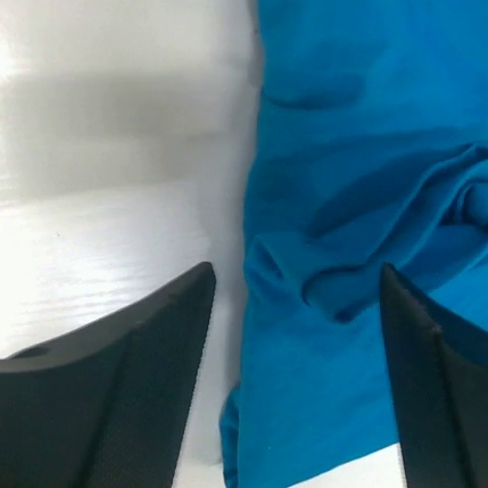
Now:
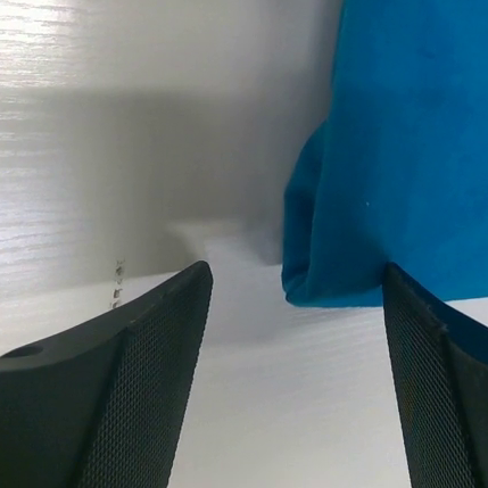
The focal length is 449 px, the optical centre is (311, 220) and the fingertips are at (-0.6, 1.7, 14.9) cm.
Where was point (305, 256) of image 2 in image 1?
[235, 466]
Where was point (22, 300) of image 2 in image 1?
out of view
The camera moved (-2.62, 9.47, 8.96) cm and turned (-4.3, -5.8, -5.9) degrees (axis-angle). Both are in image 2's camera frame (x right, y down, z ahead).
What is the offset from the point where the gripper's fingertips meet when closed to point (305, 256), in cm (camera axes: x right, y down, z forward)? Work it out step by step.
In image 1: (235, 466)
Lens distortion: small
Corrected for the turn = (235, 466) rotated by (4.3, 5.8, 5.9) degrees = (261, 415)
Parallax in y = 415 - 256 = 159 px
Pixels from centre = 415 - 220 = 195 px
Depth = (focal length × move down - pixels from centre × move ahead) / parallax = (449 × 9.47 - 195 × 8.96) / 159 = (4252.03 - 1747.2) / 159 = 2504.83 / 159 = 15.8 cm
Right of the camera = (x - centre x) × depth / focal length = (305 - 311) × 15.8 / 449 = -0.2 cm
Down from the camera = (y - centre y) × depth / focal length = (256 - 220) × 15.8 / 449 = 1.3 cm
From the fingertips = (right, down, depth) - fingertips = (-0.2, 1.3, 15.8) - (-0.6, 1.7, 14.9) = (0.4, -0.4, 0.9) cm
Between the fingers? maybe
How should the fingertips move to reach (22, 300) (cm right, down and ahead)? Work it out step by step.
In image 1: out of view, so can't triangulate
Depth ≈ 13.8 cm
Right of the camera = (x - centre x) × depth / focal length = (22 - 311) × 13.8 / 449 = -8.9 cm
Down from the camera = (y - centre y) × depth / focal length = (300 - 220) × 13.8 / 449 = 2.5 cm
From the fingertips = (right, down, depth) - fingertips = (-8.9, 2.5, 13.8) - (-0.6, 1.7, 14.9) = (-8.3, 0.8, -1.1) cm
Between the fingers? no
